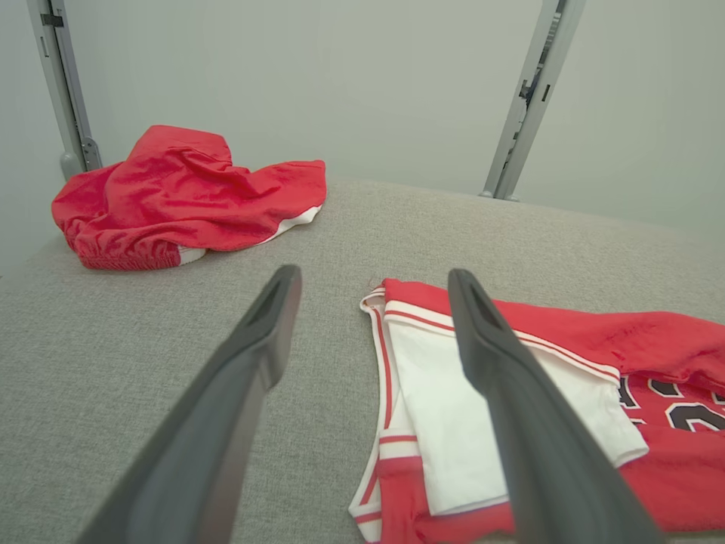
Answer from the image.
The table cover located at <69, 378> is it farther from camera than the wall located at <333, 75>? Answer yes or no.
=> no
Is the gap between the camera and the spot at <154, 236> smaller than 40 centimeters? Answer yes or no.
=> yes
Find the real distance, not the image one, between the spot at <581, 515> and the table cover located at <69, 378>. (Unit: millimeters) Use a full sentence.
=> Taking depth into account, the spot at <581, 515> and the table cover located at <69, 378> are 275 millimeters apart.
